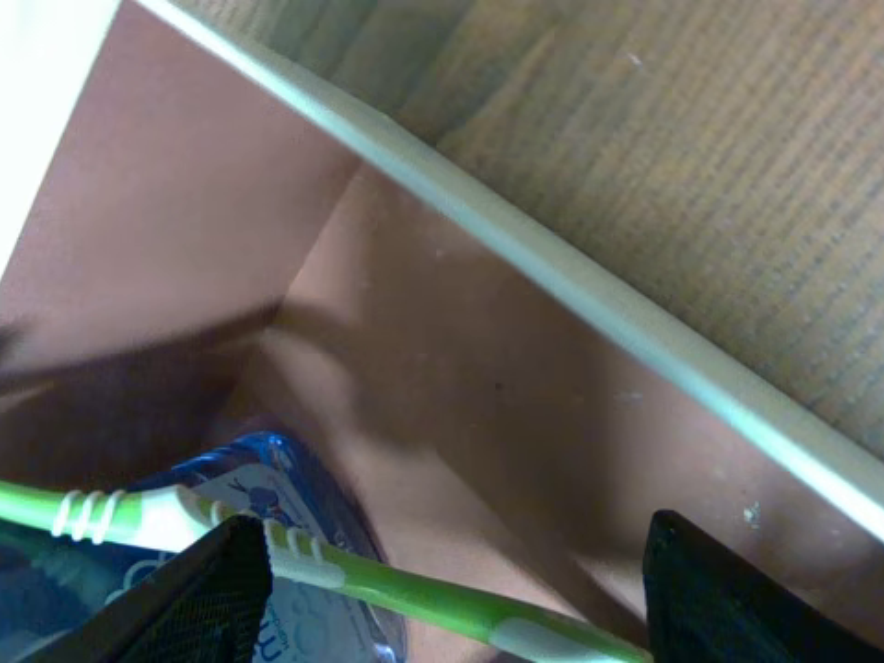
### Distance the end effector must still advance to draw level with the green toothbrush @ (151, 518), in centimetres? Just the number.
0.7

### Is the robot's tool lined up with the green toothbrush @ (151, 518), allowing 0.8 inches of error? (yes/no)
No.

